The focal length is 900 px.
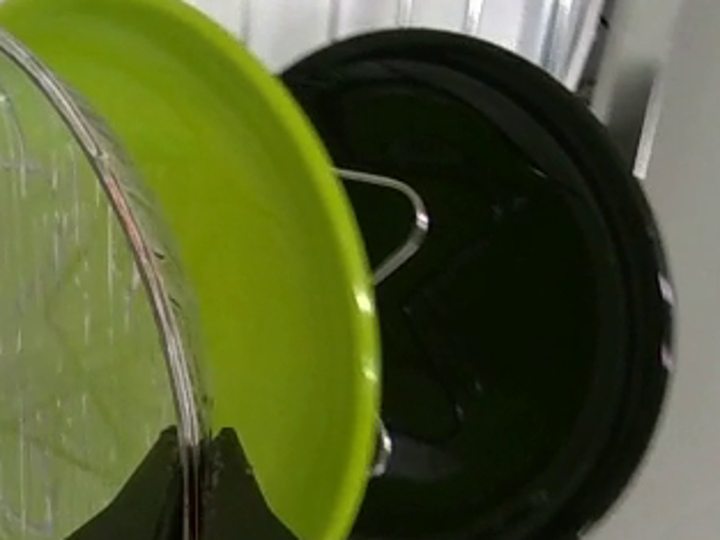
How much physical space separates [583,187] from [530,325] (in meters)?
0.038

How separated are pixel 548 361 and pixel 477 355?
21 mm

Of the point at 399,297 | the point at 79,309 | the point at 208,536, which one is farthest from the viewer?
the point at 399,297

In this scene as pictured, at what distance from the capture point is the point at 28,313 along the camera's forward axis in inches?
7.03

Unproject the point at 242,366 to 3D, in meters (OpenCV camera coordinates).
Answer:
(-0.024, 0.020, 0.180)

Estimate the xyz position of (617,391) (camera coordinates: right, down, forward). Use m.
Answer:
(0.058, 0.028, 0.212)

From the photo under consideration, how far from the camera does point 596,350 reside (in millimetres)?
217

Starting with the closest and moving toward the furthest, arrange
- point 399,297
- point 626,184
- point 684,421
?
point 626,184 < point 399,297 < point 684,421

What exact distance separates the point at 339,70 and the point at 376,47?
0.012 m

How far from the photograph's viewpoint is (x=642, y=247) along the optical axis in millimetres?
206

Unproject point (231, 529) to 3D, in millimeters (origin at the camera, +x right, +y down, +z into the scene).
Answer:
(-14, 29, 96)

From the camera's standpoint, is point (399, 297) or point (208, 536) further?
point (399, 297)

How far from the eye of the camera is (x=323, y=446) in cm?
16.9

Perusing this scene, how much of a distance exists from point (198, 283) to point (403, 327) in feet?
0.266

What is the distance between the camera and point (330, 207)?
6.42 inches

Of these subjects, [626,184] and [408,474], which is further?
[408,474]

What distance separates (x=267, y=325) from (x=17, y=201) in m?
0.056

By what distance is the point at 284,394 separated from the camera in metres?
0.174

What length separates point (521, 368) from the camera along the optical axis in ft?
0.766

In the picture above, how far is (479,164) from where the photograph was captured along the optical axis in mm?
231

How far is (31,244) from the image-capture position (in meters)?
0.175

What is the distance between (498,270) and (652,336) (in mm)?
44

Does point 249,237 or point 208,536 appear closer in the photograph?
point 208,536
